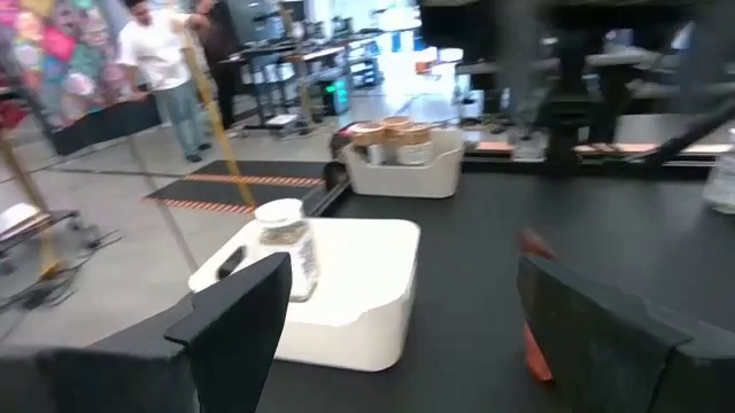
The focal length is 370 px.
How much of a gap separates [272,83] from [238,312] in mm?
4932

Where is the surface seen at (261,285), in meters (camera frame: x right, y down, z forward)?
(-0.025, 0.017, 0.084)

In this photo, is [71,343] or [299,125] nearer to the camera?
[71,343]

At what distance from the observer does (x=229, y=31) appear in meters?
3.881

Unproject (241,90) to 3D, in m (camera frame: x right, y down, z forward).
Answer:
(-1.520, -1.417, 4.374)

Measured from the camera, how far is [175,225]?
2.483 meters

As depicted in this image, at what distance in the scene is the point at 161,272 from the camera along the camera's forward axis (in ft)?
6.684

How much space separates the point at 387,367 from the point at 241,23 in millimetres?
4415

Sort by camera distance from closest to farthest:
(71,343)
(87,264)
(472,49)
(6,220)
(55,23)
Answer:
(472,49) < (71,343) < (87,264) < (6,220) < (55,23)

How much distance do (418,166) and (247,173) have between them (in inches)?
113.55

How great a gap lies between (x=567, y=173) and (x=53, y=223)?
3.098 m

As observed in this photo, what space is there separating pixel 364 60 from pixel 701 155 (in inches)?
193.18

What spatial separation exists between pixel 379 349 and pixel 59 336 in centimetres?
199.1

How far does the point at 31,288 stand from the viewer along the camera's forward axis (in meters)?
1.994

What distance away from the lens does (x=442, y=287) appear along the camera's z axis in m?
0.422

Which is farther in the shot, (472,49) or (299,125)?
(299,125)

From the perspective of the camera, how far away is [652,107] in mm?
899

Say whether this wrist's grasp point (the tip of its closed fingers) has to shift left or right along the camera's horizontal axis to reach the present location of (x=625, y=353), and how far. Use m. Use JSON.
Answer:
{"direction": "right", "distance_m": 0.037}

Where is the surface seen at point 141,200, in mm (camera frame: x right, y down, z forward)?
(-1865, -81, 3013)

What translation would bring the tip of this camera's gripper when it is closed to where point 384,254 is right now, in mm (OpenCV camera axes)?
(4, 28, 287)

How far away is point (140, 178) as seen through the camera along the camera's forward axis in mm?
3489

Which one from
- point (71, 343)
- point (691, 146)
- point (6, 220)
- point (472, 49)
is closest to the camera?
point (472, 49)

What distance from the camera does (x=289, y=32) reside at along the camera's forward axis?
428.2 centimetres

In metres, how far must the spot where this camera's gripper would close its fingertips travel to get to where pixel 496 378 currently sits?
0.252

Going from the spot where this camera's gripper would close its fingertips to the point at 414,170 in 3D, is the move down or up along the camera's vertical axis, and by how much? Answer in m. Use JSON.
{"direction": "up", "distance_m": 0.084}

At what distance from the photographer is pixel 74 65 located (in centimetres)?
403.5

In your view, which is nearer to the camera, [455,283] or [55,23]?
[455,283]
